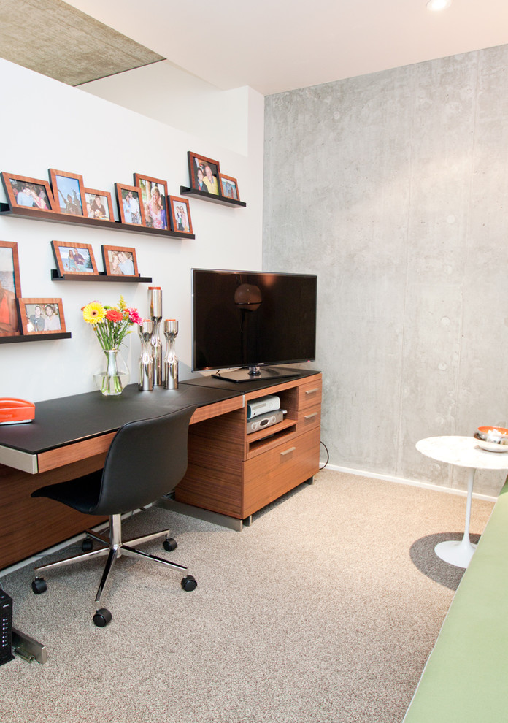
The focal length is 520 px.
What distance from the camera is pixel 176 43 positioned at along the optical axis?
3004mm

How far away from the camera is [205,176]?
3275mm

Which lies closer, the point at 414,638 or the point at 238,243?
the point at 414,638

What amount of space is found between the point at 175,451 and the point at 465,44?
282 centimetres

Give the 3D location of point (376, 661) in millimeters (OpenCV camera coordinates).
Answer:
(430, 1047, 1814)

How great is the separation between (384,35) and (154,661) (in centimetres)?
325

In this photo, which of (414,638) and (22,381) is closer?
(414,638)

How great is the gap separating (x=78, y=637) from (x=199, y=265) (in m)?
2.20

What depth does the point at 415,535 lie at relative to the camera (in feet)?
9.10

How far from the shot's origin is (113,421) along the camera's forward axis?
207 centimetres

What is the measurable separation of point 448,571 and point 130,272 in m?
2.17

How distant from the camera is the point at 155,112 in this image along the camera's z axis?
3.85 meters

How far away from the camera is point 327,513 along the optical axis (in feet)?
9.98

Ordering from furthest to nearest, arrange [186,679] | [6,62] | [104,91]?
[104,91], [6,62], [186,679]

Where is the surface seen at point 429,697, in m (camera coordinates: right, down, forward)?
(0.37, 0.70, 1.09)

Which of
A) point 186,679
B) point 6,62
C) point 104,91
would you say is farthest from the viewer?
point 104,91

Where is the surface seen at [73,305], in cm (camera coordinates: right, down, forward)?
(-89, -27, 255)

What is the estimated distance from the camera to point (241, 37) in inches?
115

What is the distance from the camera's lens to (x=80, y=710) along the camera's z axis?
5.16 ft

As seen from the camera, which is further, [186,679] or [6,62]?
[6,62]

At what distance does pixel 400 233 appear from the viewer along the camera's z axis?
3.42 m

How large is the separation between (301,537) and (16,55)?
3.87 metres

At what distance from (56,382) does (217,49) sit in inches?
84.5
